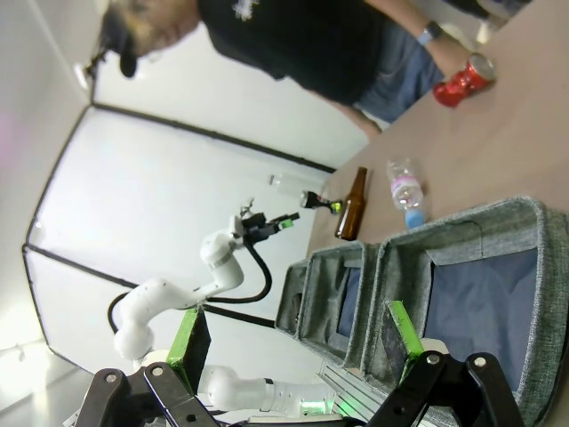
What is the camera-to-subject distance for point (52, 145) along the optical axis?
5.859ft

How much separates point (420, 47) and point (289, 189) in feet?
3.883

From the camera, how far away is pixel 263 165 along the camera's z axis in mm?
1769

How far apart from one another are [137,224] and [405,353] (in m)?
1.624

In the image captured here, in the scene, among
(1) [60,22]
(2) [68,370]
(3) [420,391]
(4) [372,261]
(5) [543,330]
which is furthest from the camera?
(2) [68,370]

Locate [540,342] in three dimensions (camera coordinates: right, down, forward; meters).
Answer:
(0.207, 0.099, 0.191)

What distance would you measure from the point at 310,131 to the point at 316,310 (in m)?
1.169

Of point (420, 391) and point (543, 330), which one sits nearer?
point (420, 391)

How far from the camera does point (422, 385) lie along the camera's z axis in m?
0.082

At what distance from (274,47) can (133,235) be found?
46.62 inches

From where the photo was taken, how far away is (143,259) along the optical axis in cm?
147.6

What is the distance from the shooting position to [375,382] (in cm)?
40.2

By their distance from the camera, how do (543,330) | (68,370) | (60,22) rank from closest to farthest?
1. (543,330)
2. (60,22)
3. (68,370)

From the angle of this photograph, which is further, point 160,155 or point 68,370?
point 68,370

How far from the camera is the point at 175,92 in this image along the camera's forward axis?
161.8cm

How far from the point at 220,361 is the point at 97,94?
67.83 inches

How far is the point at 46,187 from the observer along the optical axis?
147.1 cm

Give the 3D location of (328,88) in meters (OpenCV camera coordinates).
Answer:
(0.115, -0.350, 0.811)

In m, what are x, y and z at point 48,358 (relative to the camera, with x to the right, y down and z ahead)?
(-1.892, 1.107, 1.927)

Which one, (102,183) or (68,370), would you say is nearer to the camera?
(102,183)

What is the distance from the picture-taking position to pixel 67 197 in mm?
1474

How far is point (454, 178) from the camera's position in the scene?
469mm

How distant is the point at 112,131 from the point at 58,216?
23.30 inches
